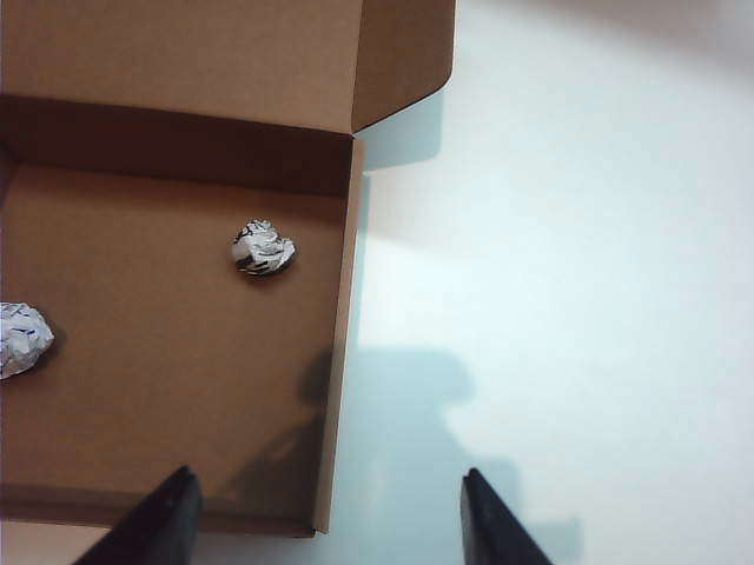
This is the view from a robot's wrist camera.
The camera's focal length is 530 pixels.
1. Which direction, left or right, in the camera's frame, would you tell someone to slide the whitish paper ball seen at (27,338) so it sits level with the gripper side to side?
right
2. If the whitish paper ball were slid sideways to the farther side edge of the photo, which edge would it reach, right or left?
right
